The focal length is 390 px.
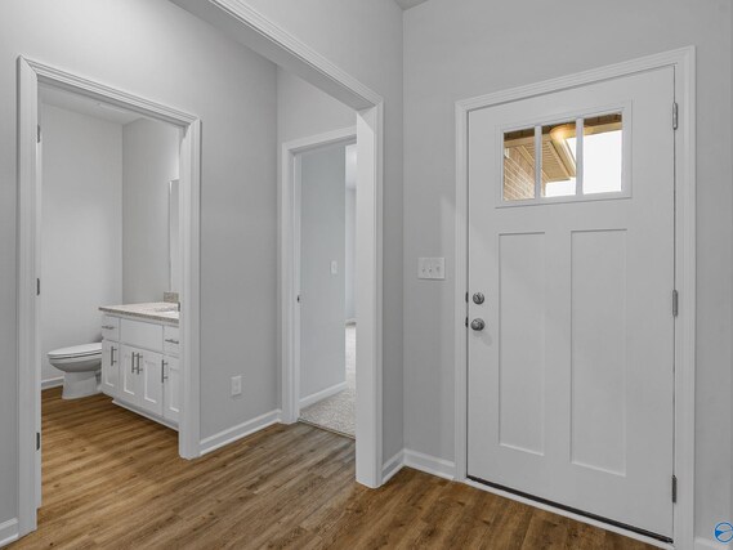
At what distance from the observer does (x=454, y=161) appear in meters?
2.14

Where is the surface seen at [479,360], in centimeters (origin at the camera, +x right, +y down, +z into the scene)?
(61, 46, 208)

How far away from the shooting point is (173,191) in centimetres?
381

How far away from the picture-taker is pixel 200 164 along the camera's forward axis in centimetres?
250

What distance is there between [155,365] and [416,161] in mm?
2353

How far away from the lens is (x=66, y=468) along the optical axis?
2.38 meters

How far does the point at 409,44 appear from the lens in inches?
91.5

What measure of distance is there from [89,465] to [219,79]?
256 centimetres

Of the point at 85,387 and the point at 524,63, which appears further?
the point at 85,387

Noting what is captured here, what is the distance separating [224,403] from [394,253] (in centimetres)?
155

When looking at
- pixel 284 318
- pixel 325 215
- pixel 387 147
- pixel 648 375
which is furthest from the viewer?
pixel 325 215

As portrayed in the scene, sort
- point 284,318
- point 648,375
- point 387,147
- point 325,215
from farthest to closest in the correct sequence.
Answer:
1. point 325,215
2. point 284,318
3. point 387,147
4. point 648,375

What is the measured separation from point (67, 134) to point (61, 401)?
8.56 ft

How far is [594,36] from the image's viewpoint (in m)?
1.76

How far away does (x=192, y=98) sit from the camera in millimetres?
2486

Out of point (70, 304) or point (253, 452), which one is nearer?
point (253, 452)

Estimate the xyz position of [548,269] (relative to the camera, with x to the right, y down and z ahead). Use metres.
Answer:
(0.88, -0.03, 1.86)

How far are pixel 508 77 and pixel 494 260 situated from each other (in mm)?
942

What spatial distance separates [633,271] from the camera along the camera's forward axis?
65.9 inches

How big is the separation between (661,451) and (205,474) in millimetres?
2318

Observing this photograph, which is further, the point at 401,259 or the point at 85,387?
the point at 85,387

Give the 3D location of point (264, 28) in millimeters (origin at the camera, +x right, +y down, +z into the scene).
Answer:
(-376, -914, 1466)

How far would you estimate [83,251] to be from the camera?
420 cm
